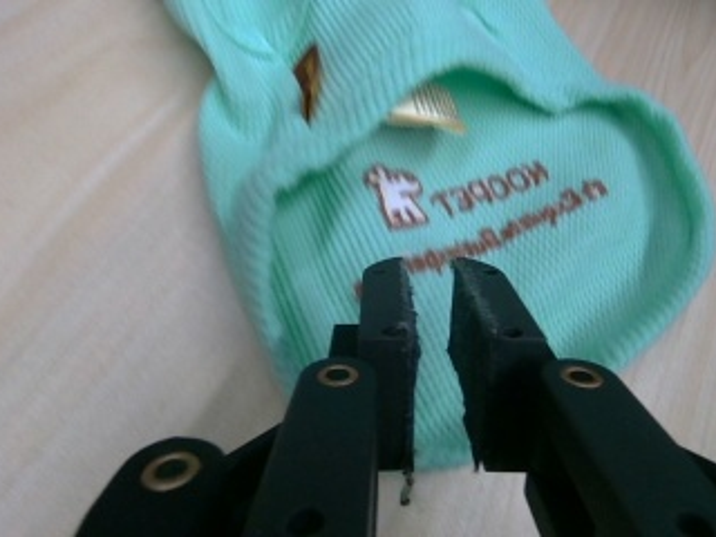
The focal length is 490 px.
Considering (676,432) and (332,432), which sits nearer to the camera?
(332,432)

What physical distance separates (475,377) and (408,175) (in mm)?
83

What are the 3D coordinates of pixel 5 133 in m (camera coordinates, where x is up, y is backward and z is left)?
(0.041, -0.150, 0.105)

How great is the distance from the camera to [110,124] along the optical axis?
0.511 feet

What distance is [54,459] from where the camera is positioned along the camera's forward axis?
118 millimetres

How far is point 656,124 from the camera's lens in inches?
6.96

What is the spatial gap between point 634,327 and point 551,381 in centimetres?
9.9

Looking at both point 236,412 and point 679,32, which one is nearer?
point 236,412

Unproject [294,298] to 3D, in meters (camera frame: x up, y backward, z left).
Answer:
(-0.007, -0.118, 0.015)

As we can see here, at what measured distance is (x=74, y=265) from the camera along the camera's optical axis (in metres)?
0.137

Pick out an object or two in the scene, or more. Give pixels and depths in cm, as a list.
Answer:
- green cloth (473,168): 15.9 cm

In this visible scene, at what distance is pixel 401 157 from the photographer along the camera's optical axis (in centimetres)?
15.0

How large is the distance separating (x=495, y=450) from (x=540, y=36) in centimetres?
17.6

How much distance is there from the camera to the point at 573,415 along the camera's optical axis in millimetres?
61

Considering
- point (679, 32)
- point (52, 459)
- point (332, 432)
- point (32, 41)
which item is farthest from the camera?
point (679, 32)

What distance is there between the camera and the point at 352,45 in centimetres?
14.7

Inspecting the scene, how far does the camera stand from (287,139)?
13.4 centimetres
